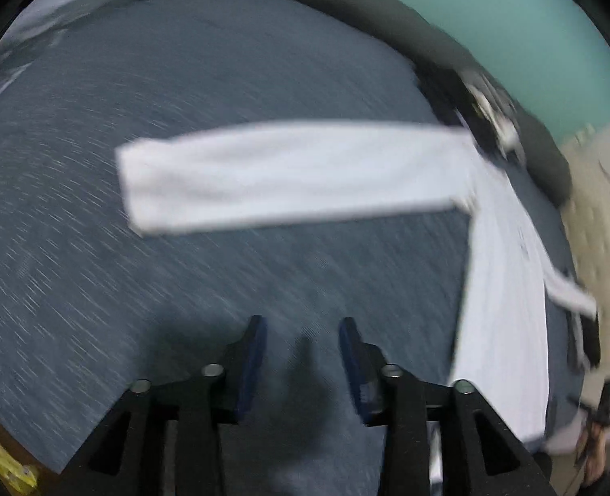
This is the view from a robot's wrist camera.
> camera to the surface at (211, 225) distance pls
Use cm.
It's about 16.6cm away.
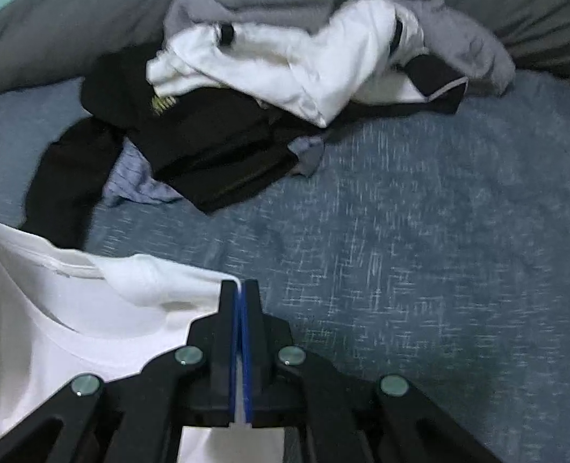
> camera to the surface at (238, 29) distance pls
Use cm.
It's about 28.5cm away.
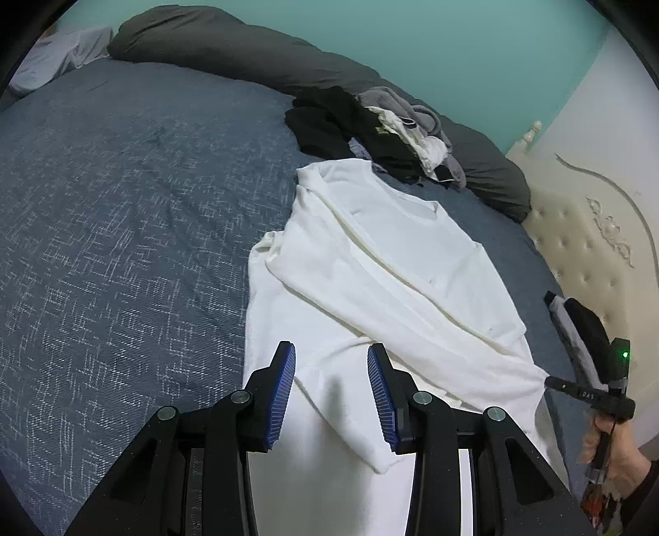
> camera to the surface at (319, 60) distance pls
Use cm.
It's about 53.2cm away.
